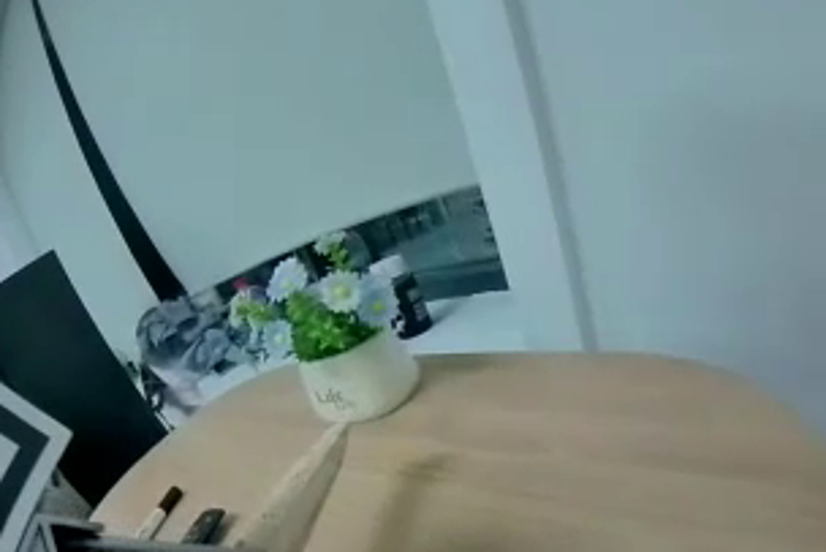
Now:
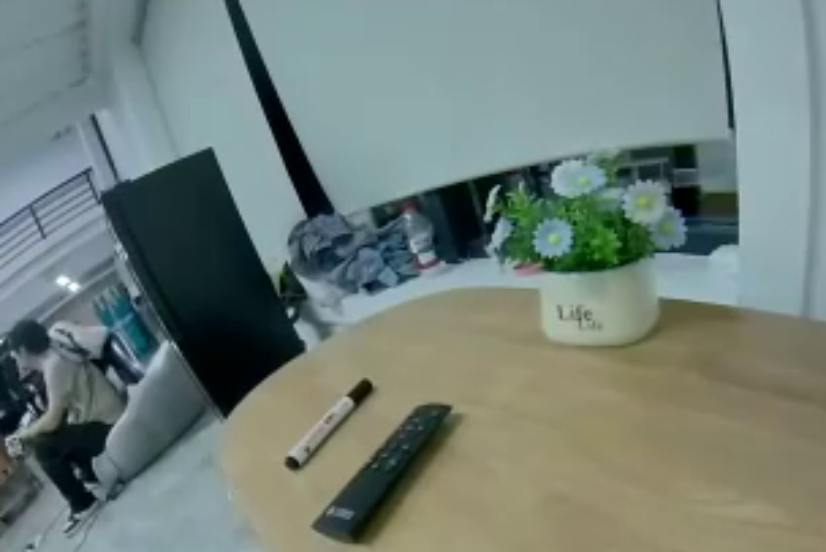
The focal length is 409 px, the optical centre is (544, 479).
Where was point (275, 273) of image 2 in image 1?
[132, 364]
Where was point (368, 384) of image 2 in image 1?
[177, 491]
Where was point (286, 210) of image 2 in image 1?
[137, 298]
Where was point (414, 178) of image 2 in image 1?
[249, 252]
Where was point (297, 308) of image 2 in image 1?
[160, 395]
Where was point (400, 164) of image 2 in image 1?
[230, 240]
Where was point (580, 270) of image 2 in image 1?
[318, 358]
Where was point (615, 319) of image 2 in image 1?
[365, 395]
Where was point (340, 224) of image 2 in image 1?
[185, 307]
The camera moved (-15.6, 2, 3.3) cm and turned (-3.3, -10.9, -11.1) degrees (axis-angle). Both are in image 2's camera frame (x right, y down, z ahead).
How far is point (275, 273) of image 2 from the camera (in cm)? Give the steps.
Same point in image 1: (132, 364)
Lens distortion: too large to triangulate
Depth ≈ 151.8 cm
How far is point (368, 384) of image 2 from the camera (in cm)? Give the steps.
Same point in image 1: (177, 491)
Lens distortion: too large to triangulate
Depth ≈ 45.5 cm
